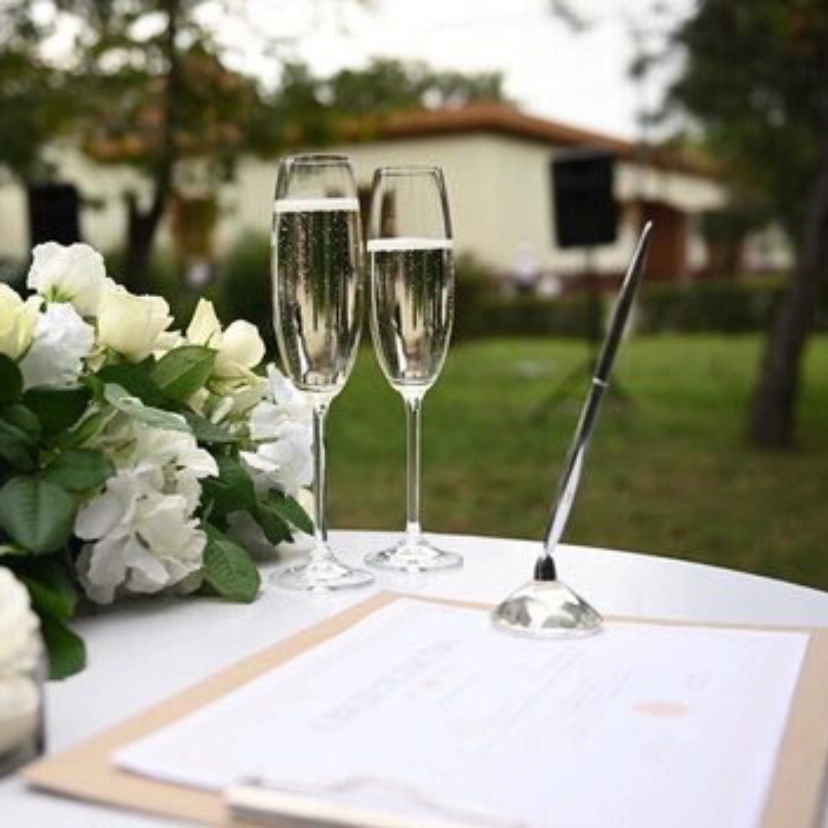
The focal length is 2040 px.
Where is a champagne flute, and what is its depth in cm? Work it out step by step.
Pixel: (318, 321)
Edge pixels: (314, 156), (323, 589)
Apparent span = sqrt((323 - 314)^2 + (589 - 156)^2) = 433 px
Actual span: about 22.0 cm
Distance = focal length * actual span / apparent span = 2040 * 22.0 / 433 = 103.6 cm
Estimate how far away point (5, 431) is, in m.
0.989
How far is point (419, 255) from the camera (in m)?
1.051
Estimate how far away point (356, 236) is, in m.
1.041
